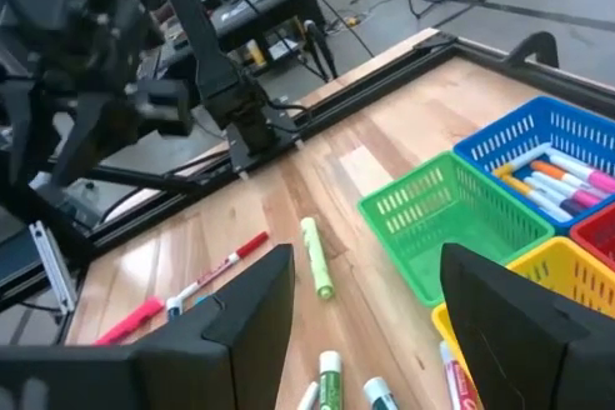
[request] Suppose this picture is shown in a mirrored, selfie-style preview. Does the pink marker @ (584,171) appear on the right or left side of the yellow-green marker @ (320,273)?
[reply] left
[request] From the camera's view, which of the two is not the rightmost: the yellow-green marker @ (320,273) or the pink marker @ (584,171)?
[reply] the yellow-green marker
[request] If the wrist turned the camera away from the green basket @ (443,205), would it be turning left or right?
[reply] left
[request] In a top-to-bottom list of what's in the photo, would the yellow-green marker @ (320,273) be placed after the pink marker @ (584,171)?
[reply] yes
